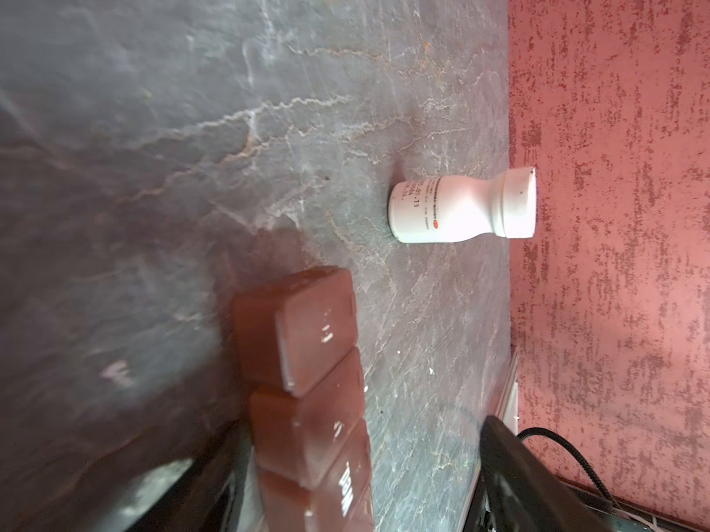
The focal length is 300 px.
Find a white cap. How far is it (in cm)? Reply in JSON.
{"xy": [517, 189], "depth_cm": 13.7}
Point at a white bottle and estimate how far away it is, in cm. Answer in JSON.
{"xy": [452, 207], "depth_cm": 15.3}
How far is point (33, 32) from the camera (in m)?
0.058
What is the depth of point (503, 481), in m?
0.081
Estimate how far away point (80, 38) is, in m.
0.064
